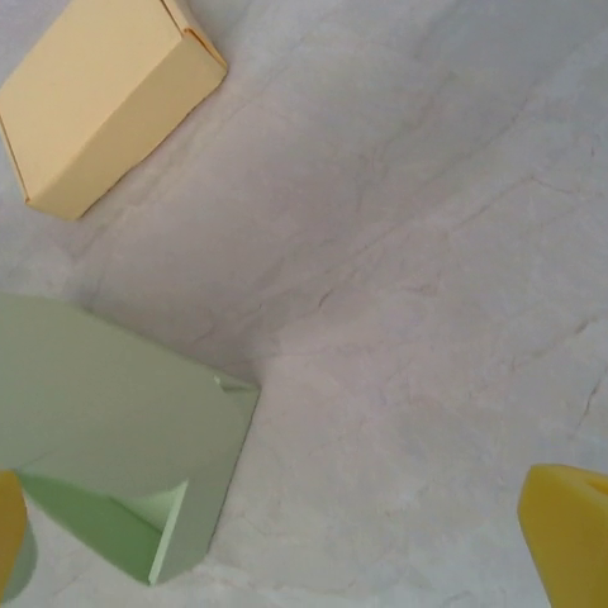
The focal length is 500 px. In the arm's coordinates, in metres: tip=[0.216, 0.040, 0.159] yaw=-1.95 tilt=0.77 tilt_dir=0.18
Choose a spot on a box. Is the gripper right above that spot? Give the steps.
Box: at (122, 69)
Where the gripper would land: (421, 432)
Offset right in the image ≈ -0.147 m
Offset up in the image ≈ 0.205 m
Image right, in the arm's axes = (cos(yaw), sin(yaw)) = (cos(-1.95), sin(-1.95)) = (-0.370, -0.929)
Image up, in the arm's axes = (-sin(yaw), cos(yaw)) = (0.929, -0.370)
Move = offset right × image right + offset up × image up = -0.147 × (-0.370, -0.929) + 0.205 × (0.929, -0.370) = (0.245, 0.061) m
Target = tip + move = (0.216, 0.040) + (0.245, 0.061) = (0.461, 0.101) m
Distance to move = √(0.245² + 0.061²) = 0.252 m
Lined up (within 0.02 m)? 0.252 ≥ 0.02, so no
